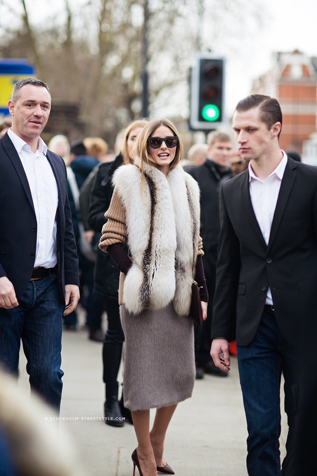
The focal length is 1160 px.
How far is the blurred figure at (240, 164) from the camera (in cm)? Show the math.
Edges: (237, 150), (237, 174)
Real size ≈ 26.2 cm
Size in pixels = 174 - 150 = 24 px
Distance from the camera = focal length × real size / size in pixels = 1160 × 26.2 / 24 = 1266.3 cm
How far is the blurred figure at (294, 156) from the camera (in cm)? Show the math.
Edges: (286, 153), (301, 161)
Real size ≈ 16.9 cm
Size in pixels = √((301 - 286)² + (161 - 153)²) = 17 px
Distance from the camera = focal length × real size / size in pixels = 1160 × 16.9 / 17 = 1153.2 cm
